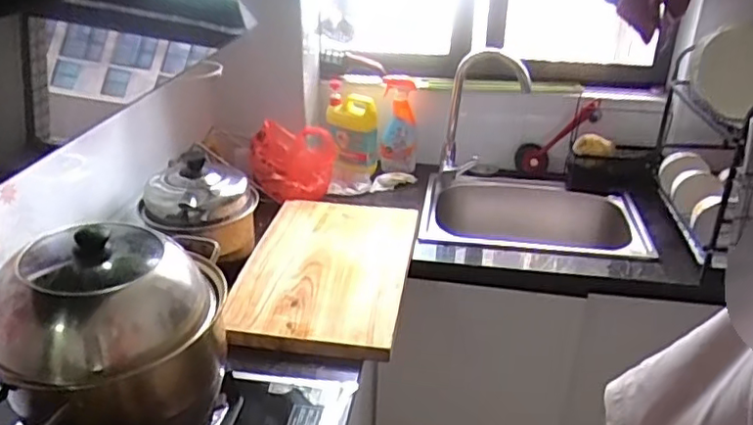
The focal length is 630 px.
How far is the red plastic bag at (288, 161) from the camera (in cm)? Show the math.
Edge pixels: (249, 160), (336, 160)
Actual size ≈ 21.8 cm
Size in the image = 336 - 249 = 87 px
Depth = focal length × actual size / size in the image = 630 × 21.8 / 87 = 157.9 cm
